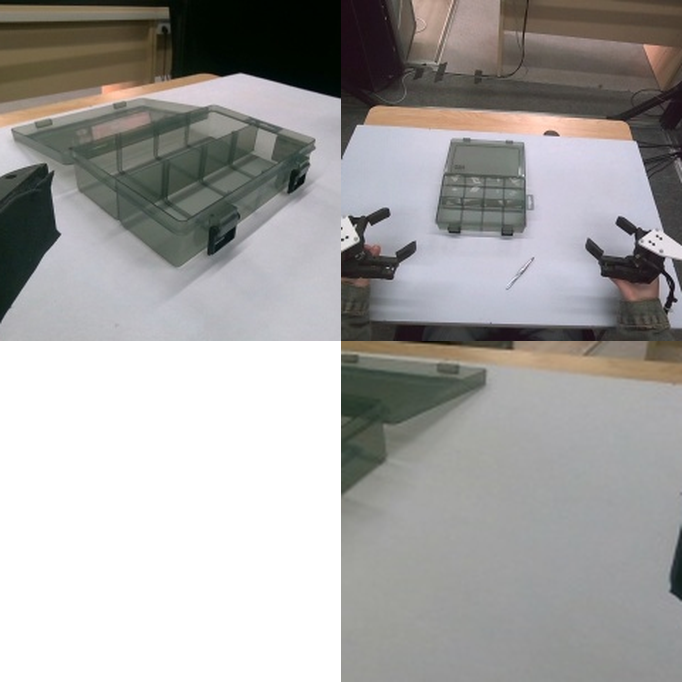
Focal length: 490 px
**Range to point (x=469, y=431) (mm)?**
352 mm

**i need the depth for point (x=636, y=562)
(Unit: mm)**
236 mm

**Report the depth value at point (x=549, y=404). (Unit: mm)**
384 mm

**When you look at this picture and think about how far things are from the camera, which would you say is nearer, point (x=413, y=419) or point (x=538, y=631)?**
point (x=538, y=631)

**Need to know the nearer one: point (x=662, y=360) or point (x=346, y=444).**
point (x=346, y=444)

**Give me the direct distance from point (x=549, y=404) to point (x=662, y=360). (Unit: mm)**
1357 mm

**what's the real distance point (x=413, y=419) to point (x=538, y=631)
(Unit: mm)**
223 mm

